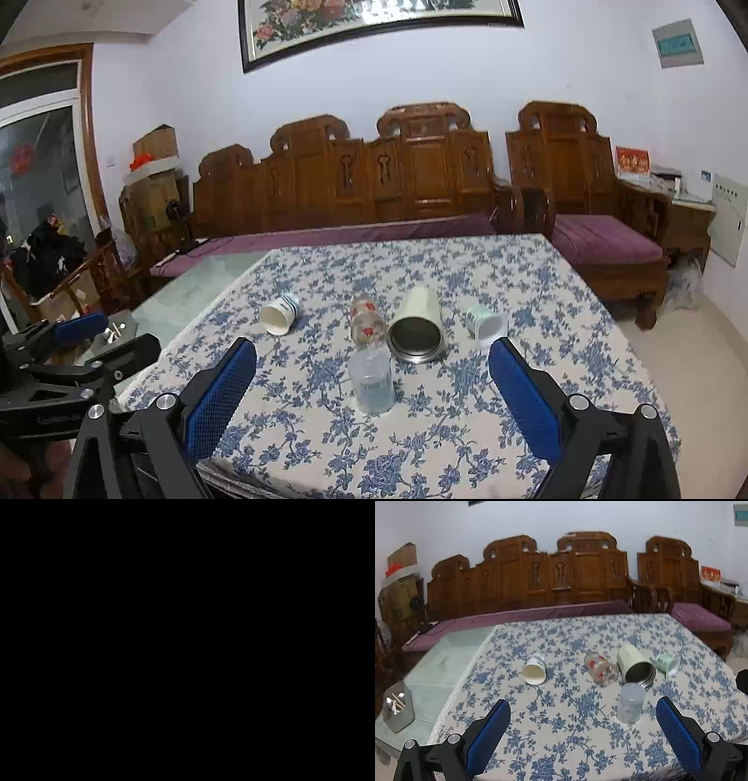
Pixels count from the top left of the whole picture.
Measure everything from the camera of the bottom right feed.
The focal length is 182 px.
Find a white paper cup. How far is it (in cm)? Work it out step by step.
Pixel: (535, 669)
Opposite edges: (533, 654), (535, 685)
Apparent size = sqrt((535 - 533)^2 + (685 - 654)^2) = 31 px
Real size ≈ 9.1 cm
Distance from the camera = focal length * real size / apparent size = 182 * 9.1 / 31 = 53.4 cm
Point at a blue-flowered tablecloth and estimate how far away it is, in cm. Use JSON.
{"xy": [554, 731], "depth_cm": 37.4}
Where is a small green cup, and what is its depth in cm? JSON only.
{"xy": [667, 664], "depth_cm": 49.5}
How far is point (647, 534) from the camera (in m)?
1.388
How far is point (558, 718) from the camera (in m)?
0.408
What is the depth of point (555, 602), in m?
1.536
